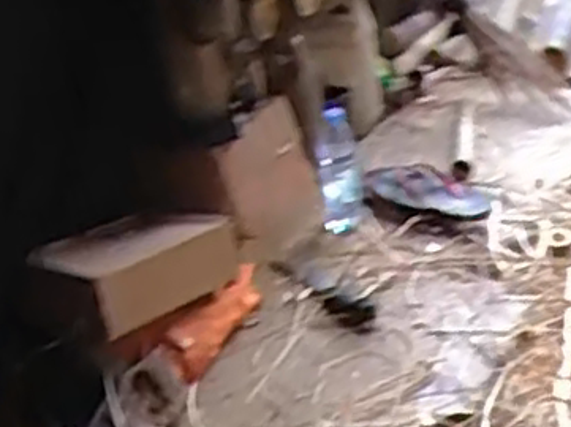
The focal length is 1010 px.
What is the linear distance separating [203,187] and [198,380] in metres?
0.365

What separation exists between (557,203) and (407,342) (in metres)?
0.507

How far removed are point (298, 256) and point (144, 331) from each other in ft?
1.271

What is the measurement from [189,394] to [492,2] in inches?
57.59

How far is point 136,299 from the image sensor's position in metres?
1.575

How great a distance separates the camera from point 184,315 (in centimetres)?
158.5

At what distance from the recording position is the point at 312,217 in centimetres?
193.4

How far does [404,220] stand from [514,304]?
1.092 ft

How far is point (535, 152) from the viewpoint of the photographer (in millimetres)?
2087

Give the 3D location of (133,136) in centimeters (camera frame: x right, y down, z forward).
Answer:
(-24.3, -12.3, 168.4)

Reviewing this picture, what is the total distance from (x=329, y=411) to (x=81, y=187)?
0.539 meters

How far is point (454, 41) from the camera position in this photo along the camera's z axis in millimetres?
2568

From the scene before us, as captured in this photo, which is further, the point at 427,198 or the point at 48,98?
the point at 427,198

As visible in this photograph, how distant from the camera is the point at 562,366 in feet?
4.956

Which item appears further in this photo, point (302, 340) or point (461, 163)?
point (461, 163)

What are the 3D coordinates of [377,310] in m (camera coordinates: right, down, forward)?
(0.152, 0.162, 1.667)

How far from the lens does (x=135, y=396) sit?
1499mm

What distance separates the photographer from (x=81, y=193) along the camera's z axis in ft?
5.424

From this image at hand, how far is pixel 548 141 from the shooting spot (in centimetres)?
212.9

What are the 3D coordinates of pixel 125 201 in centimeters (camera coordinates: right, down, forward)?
(-25.9, -1.8, 169.5)
